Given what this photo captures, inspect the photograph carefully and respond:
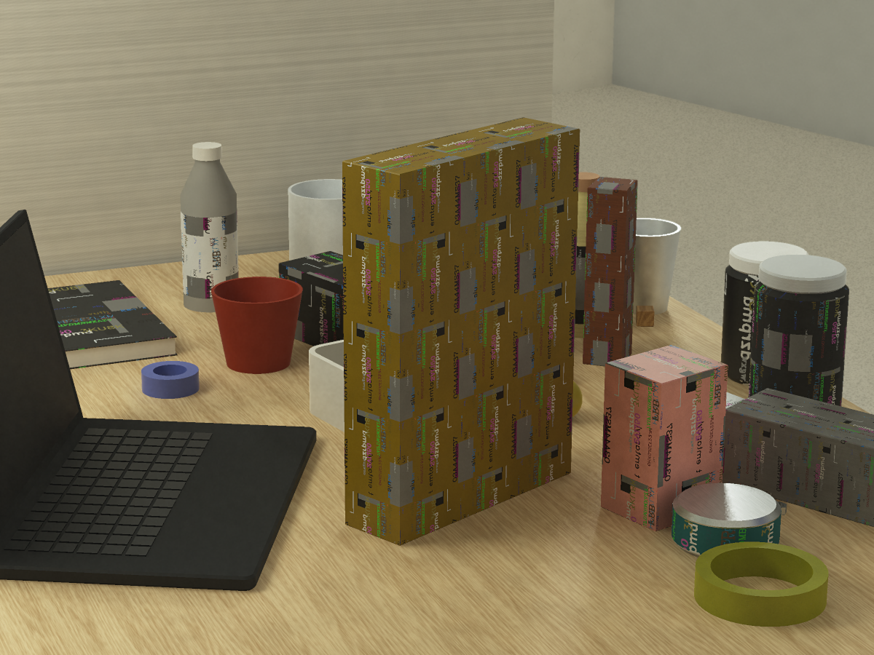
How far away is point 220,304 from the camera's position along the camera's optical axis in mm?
2092

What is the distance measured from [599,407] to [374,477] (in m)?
0.36

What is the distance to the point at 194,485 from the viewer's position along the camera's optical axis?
1810 millimetres

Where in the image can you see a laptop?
(123, 469)

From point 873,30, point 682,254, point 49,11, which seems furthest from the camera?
point 873,30

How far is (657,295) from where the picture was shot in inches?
90.03

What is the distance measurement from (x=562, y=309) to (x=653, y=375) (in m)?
0.12

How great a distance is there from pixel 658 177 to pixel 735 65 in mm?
815

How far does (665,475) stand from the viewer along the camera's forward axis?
1745mm

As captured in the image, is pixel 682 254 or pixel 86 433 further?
pixel 682 254

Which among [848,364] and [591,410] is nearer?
[591,410]

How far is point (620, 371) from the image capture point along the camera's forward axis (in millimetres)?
1750

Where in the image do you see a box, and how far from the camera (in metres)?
[660, 431], 1.729 metres

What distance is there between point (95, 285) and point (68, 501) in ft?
1.89

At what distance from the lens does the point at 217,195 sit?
2260mm

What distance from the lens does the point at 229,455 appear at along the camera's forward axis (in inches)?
73.79

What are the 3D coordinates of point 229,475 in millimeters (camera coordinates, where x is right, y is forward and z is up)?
(-173, 1832, -124)

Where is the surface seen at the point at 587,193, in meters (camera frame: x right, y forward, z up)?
(0.144, 2.089, 0.128)

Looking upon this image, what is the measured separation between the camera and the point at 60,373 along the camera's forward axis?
75.63 inches
